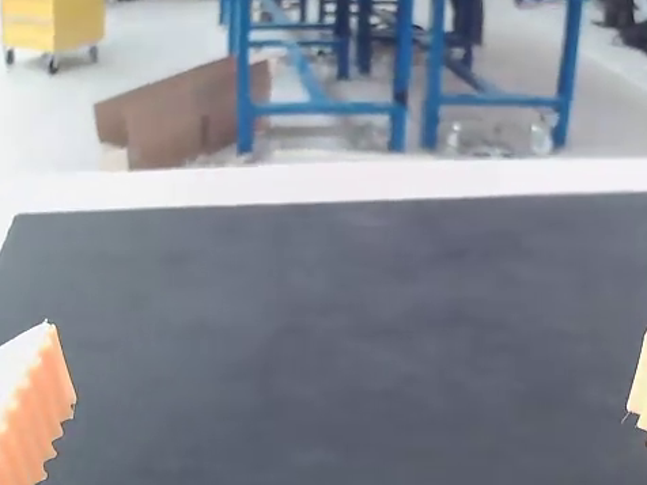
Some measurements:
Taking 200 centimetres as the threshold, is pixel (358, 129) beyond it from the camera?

Yep.

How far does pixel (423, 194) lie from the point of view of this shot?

102.6 centimetres.

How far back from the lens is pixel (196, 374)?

64.4 centimetres.

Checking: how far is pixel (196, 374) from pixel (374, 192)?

46.3 centimetres.

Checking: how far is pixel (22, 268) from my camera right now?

79.6 centimetres.

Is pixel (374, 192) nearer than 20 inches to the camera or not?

Nope.

